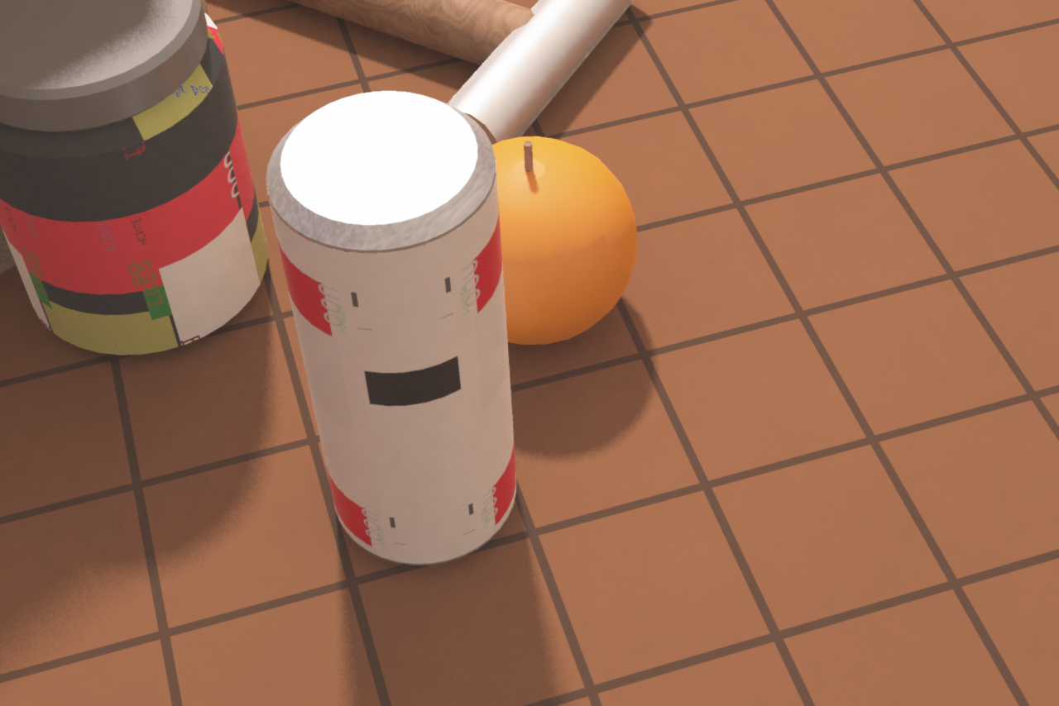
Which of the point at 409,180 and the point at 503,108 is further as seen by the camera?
the point at 503,108

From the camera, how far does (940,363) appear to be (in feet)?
1.622

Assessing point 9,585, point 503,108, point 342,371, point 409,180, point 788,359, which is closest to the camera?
point 409,180

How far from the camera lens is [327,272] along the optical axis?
1.185 feet

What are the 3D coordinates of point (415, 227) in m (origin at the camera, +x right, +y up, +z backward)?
(-0.025, 0.028, -0.353)

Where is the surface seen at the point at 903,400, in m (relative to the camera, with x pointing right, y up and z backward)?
(0.113, -0.014, -0.485)

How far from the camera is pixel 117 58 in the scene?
432 mm

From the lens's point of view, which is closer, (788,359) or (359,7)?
(788,359)

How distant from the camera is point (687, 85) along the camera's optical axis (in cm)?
58.4

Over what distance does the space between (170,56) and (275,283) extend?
108mm

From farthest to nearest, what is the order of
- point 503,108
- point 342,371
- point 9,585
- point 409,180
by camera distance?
point 503,108 > point 9,585 > point 342,371 > point 409,180

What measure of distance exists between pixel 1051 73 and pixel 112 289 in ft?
1.120

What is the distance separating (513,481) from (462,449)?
0.142ft

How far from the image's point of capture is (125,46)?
1.429ft

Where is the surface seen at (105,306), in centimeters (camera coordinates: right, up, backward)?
(-12.8, 1.4, -48.2)

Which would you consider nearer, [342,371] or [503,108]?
[342,371]

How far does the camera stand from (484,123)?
21.16 inches

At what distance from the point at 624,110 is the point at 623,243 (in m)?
0.115

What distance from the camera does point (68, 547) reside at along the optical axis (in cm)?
46.0

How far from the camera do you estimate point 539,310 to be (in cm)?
47.0

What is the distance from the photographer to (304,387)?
19.54 inches

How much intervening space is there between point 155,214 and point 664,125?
0.195m

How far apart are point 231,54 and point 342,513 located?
0.231 meters
